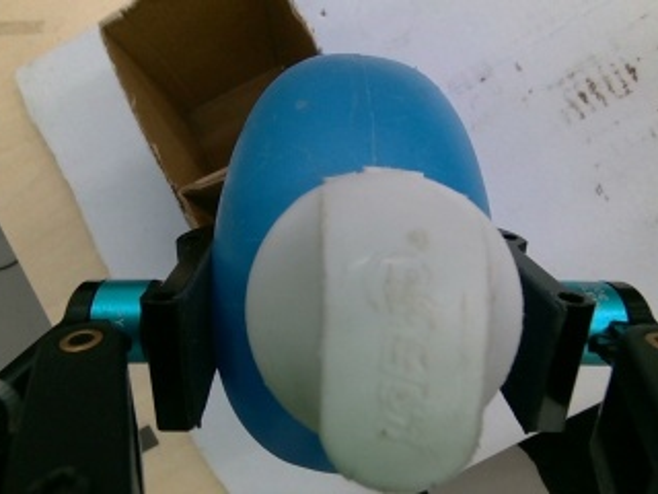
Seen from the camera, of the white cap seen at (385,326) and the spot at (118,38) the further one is the spot at (118,38).
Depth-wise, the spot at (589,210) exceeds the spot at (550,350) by 31.3 centimeters.
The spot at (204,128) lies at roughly 37.5 centimeters from the camera.
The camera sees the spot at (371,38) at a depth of 38.8 centimeters.
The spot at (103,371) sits 6.2 centimeters from the camera.
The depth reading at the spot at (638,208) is 39.3 centimeters.
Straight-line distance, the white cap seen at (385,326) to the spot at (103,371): 4.0 centimeters.
